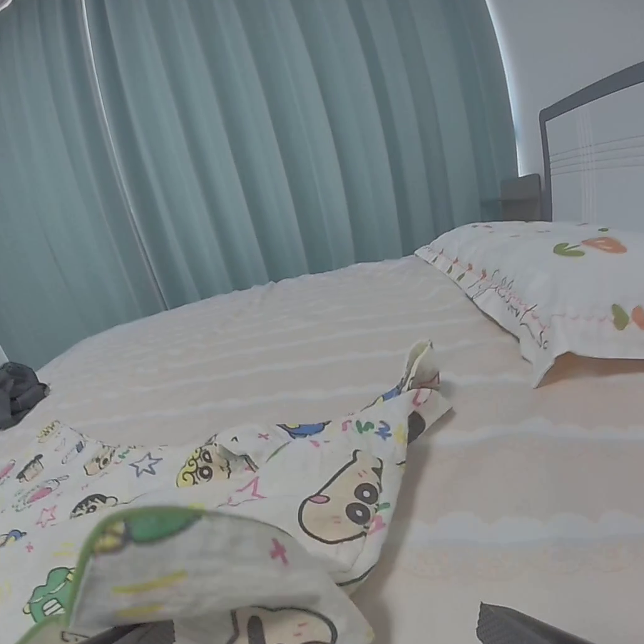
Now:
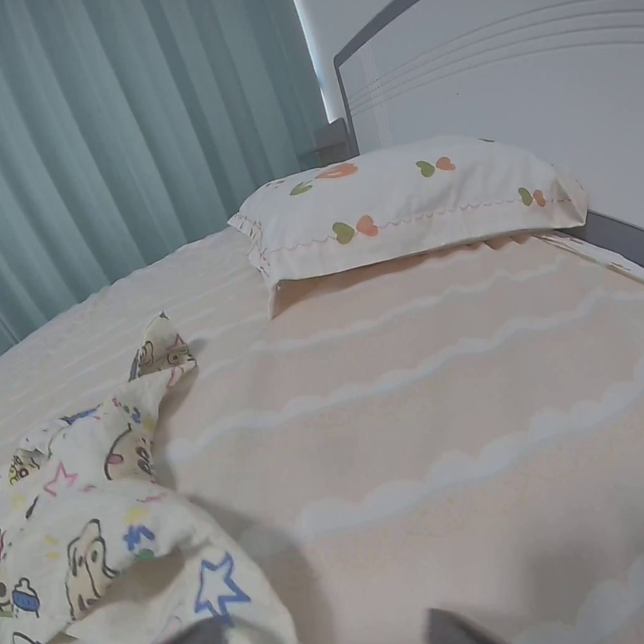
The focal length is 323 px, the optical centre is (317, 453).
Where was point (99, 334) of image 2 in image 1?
[281, 329]
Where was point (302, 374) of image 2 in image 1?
[607, 481]
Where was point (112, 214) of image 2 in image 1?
[288, 214]
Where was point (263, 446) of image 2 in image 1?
[593, 569]
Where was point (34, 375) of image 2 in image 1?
[195, 348]
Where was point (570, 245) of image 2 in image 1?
out of view
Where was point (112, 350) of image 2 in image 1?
[309, 354]
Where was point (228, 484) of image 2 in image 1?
[562, 610]
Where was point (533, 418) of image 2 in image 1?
out of view
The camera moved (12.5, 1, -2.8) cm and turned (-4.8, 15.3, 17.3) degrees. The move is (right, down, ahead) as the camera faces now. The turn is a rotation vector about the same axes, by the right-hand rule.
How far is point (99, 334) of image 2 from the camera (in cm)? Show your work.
In image 1: (281, 329)
Lens distortion: too large to triangulate
Depth ≈ 45.9 cm
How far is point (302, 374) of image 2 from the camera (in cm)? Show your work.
In image 1: (607, 481)
Lens distortion: too large to triangulate
Depth ≈ 20.8 cm
